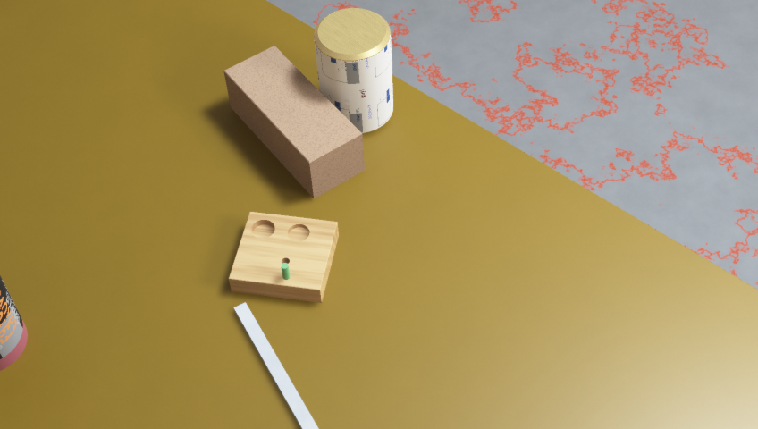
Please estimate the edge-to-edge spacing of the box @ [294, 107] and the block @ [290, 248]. Roughly 3.9 cm.
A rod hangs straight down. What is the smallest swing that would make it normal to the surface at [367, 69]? Roughly 90°.
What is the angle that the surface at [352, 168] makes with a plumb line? Roughly 0°.
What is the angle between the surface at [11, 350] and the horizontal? Roughly 89°.
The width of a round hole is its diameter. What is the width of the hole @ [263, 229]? Roughly 2.2 cm.
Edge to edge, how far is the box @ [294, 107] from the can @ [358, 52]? Roughly 0.5 cm.
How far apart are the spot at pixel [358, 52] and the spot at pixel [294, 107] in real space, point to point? Roughly 8.8 cm.
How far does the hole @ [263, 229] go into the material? Roughly 0.7 cm.
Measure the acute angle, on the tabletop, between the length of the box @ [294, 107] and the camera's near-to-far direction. Roughly 33°.
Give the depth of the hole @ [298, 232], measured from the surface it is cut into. Roughly 0.5 cm.
